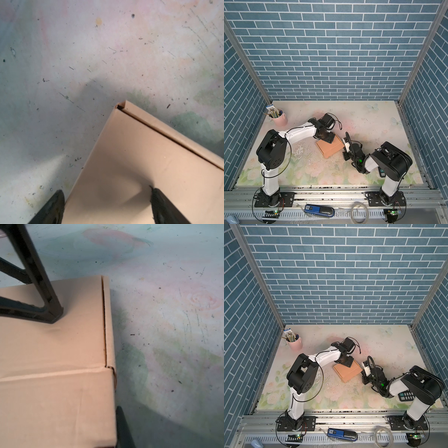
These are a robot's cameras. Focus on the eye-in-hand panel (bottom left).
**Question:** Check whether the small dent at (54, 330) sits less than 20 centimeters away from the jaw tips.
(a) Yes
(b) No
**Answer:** a

